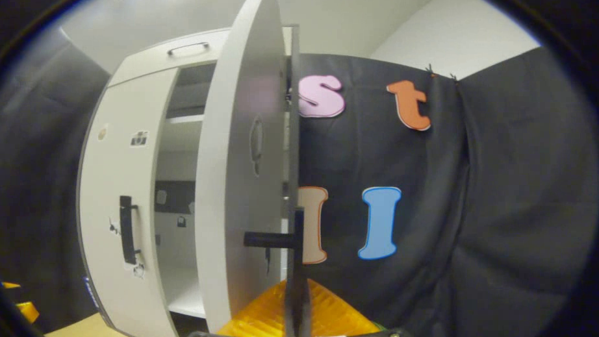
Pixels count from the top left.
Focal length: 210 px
Compute the depth of point column 328, row 158 in camera coordinates. Reply in plain English.
Answer: Depth: 73.5 centimetres.
Distance of point column 339, row 45 from the lens? Reply in plain English.
Answer: I'd say 189.9 centimetres.
From where this photo was taken, how far away is point column 447, row 207? Reply in plain English.
Answer: Maybe 69.1 centimetres.
How far into the scene is point column 170, row 303, counting from the camera? Reply in plain English.
Answer: Point column 170, row 303 sits about 29.8 centimetres away.
Point column 443, row 204 or point column 178, row 134, farther from camera? Reply in plain English.
Answer: My answer is point column 443, row 204.
What is the distance between the camera and point column 176, row 260? Reply in plain English.
Answer: Looks like 56.4 centimetres.
Say how far point column 178, row 134 is from point column 170, row 303. Reply in plain English.
Answer: Estimated: 45.0 centimetres.
Find the distance between point column 176, row 260 and point column 339, row 45. Reply in plain English.
Answer: 248.8 centimetres or so.
